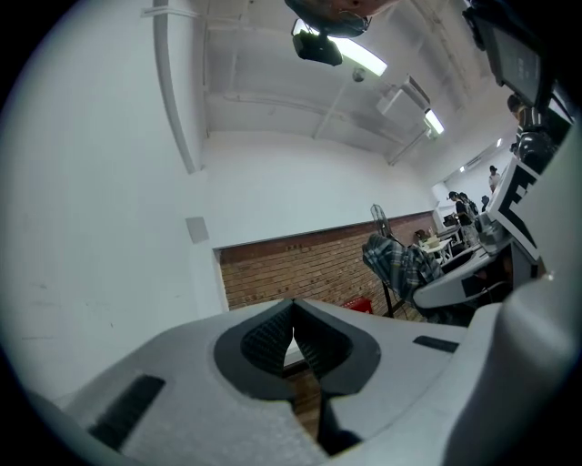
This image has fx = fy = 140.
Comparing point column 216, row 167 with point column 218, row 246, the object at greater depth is point column 216, row 167.
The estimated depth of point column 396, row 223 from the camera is 2.34 m.
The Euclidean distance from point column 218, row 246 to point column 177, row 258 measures 0.43 m.
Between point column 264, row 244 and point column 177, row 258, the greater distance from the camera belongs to point column 264, row 244.
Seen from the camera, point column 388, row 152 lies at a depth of 3.01 m.
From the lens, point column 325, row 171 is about 1.94 m away.
